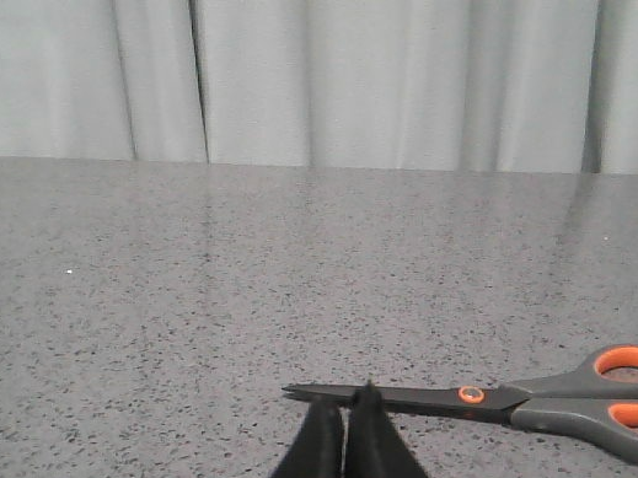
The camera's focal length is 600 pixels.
- gripper pushed 10cm where it points... still short of the scissors handle at <586, 381>? Reply YES or NO.
- YES
- Would the gripper have to move left or right to meet the scissors handle at <586, 381>?
- right
